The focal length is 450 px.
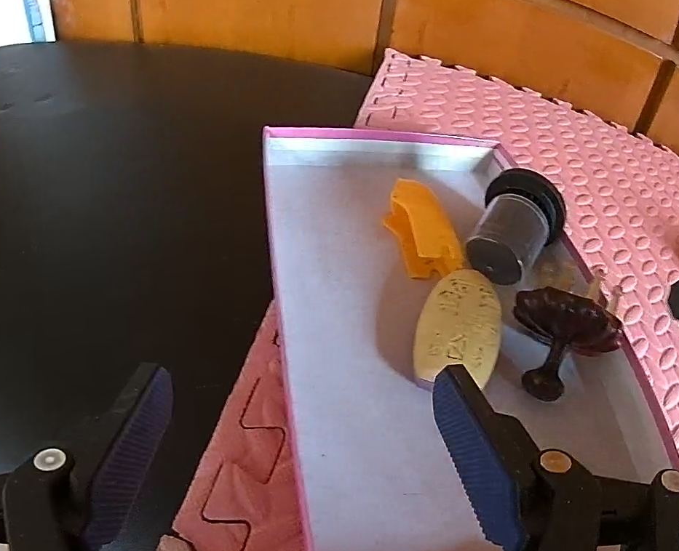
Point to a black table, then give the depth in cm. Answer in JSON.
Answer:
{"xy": [14, 193], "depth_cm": 31.5}

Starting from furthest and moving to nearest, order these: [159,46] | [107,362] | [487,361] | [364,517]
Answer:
1. [159,46]
2. [107,362]
3. [487,361]
4. [364,517]

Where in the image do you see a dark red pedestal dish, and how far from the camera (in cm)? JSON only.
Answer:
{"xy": [567, 331], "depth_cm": 19.9}

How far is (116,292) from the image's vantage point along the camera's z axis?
25.8 cm

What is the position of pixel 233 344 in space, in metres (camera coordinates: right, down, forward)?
(-0.058, 0.038, 0.241)

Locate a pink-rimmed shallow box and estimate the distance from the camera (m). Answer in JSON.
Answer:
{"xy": [305, 324], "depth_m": 0.225}

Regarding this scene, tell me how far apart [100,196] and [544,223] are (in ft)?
1.067

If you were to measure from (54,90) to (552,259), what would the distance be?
578 mm

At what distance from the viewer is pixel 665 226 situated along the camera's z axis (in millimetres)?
359

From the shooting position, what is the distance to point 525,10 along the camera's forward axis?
44.0 centimetres

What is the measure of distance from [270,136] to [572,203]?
25.9 cm

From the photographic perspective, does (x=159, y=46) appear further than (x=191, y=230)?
Yes

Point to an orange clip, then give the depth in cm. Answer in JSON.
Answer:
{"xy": [421, 226], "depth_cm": 25.3}

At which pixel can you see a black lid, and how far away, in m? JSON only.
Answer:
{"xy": [549, 195], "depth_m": 0.251}

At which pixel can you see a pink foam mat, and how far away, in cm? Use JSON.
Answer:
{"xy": [632, 208], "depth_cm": 36.7}

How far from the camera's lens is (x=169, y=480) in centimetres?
18.4

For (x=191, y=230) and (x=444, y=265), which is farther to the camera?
(x=191, y=230)

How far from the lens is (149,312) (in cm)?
25.0

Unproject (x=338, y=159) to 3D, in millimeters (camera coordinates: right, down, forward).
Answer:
(0, -83, 313)

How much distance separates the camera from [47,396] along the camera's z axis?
205 millimetres

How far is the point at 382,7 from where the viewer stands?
19.14 inches

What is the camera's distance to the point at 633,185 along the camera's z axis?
0.396 metres

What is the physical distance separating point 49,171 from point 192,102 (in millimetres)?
173
